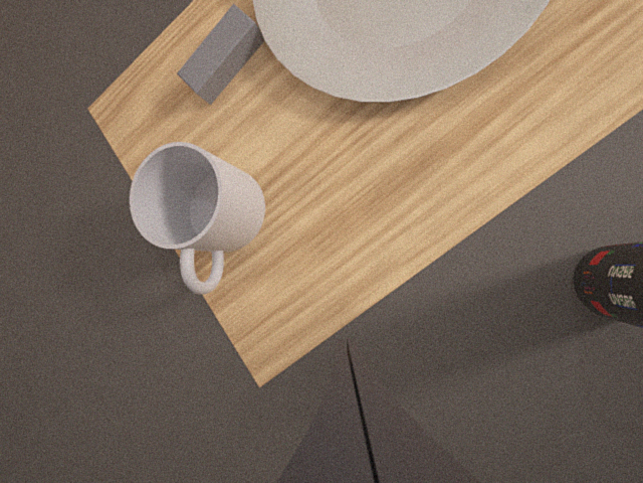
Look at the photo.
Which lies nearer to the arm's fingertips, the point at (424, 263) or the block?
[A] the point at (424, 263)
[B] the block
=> A
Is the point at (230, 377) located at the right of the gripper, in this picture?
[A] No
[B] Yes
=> A
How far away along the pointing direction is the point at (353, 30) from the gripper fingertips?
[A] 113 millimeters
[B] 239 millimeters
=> B
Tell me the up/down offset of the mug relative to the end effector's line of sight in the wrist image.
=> up by 18 millimeters
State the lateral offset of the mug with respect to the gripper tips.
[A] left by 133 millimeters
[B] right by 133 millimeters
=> A
